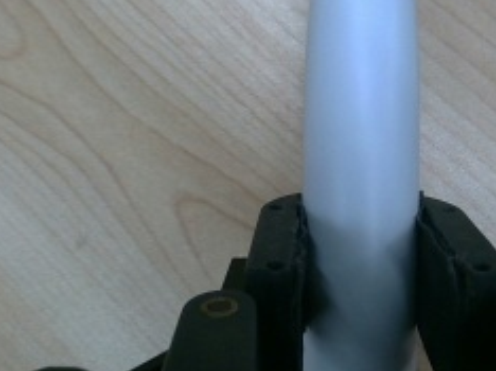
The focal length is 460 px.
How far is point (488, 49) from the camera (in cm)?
11.0
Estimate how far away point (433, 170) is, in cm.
11.2
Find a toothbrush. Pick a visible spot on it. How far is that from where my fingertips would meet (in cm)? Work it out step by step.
Where the fingertips would meet: at (353, 230), depth ≈ 11.2 cm
Toothbrush: at (359, 193), depth ≈ 8.3 cm
Forward = object depth − fingertip depth = 8.3 − 11.2 = -2.9 cm
Right of the fingertips ≈ -0.1 cm
Down from the fingertips ≈ -0.8 cm
Straight-line distance = √(forward² + right² + down²) = √((-2.9)² + (-0.1)² + (-0.8)²) = 3.0 cm
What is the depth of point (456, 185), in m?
0.112
